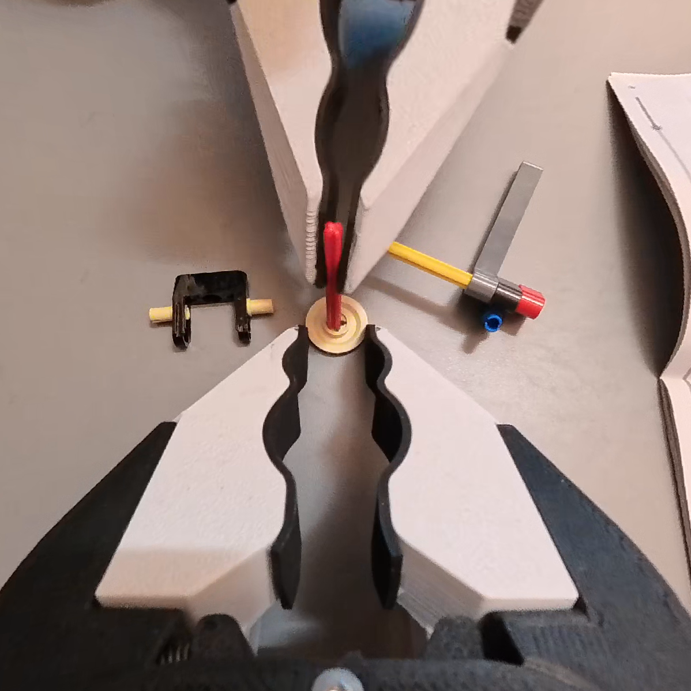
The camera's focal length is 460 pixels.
quick q: point (146, 405) farther from cam than the thin red axle seen at (331, 264)?
=> Yep
what depth is point (211, 439) at
Report lengths in meters. Round it.
=> 0.09m
What depth would a depth sensor at the camera report for the tan gear seen at (335, 330) (meters)? Round it.
=> 0.15m
Please estimate how far the grey table seen at (53, 180) lies from the thin red axle seen at (331, 264). Report lengths in meters. Round it.
=> 0.12m
Guess how far the grey table seen at (53, 180) is from the lens. Report lengths in meters. Round it.
=> 0.17m
